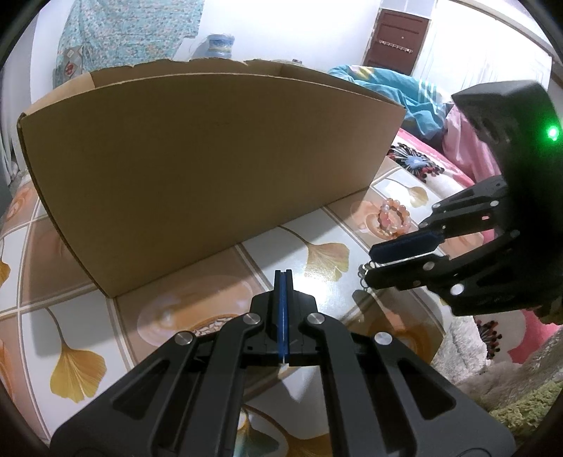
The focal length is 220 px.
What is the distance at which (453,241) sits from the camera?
213mm

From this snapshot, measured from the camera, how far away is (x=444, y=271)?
93mm

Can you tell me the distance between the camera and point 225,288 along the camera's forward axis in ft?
0.414

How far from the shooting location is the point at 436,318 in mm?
138

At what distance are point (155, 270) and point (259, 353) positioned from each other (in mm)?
82

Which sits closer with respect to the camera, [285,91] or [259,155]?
[285,91]

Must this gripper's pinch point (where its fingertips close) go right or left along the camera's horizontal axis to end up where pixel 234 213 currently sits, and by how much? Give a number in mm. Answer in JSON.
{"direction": "left", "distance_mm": 29}

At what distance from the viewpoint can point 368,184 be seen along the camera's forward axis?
25.4cm

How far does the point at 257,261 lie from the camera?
0.481 ft

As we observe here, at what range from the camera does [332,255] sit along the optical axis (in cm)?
16.6

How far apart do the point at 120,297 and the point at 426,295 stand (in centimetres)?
23.4

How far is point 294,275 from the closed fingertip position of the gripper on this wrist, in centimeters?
1.7

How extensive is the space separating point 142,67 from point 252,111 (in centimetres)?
21.6

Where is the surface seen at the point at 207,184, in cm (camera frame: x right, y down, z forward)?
(-3.5, -1.9, 9.6)

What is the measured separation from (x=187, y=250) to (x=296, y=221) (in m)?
0.095

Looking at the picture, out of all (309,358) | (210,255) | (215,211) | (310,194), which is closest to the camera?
(309,358)

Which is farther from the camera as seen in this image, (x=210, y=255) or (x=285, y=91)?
(x=210, y=255)

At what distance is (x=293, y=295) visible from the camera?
9.8cm

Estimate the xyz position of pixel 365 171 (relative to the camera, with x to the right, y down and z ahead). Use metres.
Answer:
(0.089, -0.057, 0.217)

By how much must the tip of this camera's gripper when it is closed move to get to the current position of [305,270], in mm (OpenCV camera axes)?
(16, -2, 20)

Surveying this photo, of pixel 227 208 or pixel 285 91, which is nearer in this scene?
pixel 285 91

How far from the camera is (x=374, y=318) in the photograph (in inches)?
5.15

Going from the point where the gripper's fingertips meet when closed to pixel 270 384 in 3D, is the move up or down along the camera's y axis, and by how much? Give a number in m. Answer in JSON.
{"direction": "down", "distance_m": 0.049}

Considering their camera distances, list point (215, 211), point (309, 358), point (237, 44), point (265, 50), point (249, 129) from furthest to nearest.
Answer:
point (265, 50)
point (237, 44)
point (215, 211)
point (249, 129)
point (309, 358)

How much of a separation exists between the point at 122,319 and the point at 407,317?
196 mm

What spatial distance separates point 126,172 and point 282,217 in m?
0.120

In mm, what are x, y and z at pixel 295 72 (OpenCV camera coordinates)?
(18, -233, 274)
